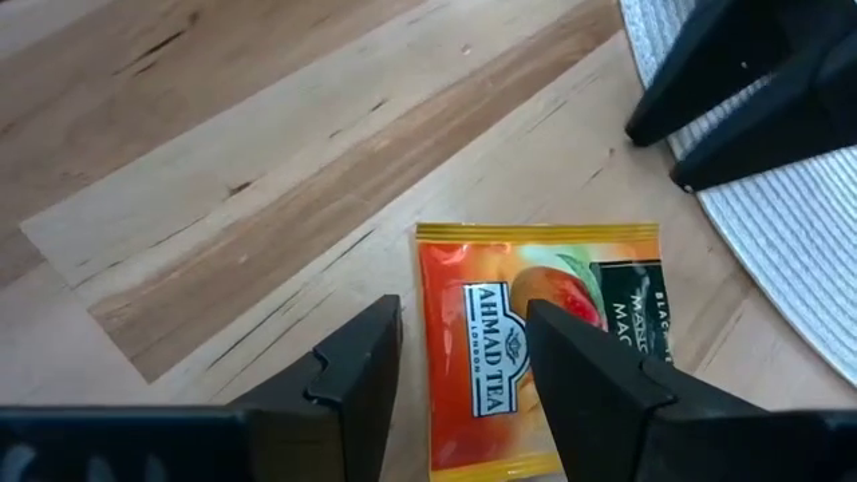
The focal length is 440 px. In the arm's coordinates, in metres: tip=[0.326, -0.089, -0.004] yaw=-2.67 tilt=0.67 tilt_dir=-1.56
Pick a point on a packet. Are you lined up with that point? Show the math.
Packet: at (492, 267)
Spot straight below the gripper: (471, 320)
Offset right in the image: about 0.004 m
Offset up in the image: about 0.014 m
Image right, in the arm's axes = (cos(yaw), sin(yaw)) = (cos(-2.67), sin(-2.67)) = (-0.891, -0.454)
Image up, in the arm's axes = (-sin(yaw), cos(yaw)) = (0.454, -0.891)
Move = offset right * image right + offset up * image up = 0.004 * (-0.891, -0.454) + 0.014 * (0.454, -0.891) = (0.003, -0.014) m
Target = tip + move = (0.326, -0.089) + (0.003, -0.014) = (0.329, -0.103) m
Length of the move = sqrt(0.003^2 + (-0.014)^2) = 0.014 m
Lined up (within 0.02 m)? 0.014 < 0.02, so yes
